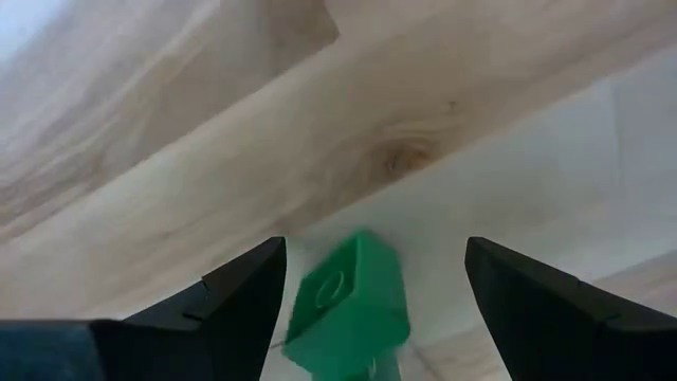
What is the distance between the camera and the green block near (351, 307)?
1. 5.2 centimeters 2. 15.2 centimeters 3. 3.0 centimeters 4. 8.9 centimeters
4.
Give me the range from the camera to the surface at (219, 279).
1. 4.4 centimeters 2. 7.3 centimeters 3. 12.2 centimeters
2.
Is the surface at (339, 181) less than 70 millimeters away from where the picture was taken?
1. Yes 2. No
2.
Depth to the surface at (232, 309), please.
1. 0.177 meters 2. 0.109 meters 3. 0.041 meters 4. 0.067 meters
4.
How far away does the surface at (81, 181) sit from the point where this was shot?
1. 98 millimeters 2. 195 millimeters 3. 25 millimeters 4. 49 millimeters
1.
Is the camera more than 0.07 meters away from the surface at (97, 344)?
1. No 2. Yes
1.
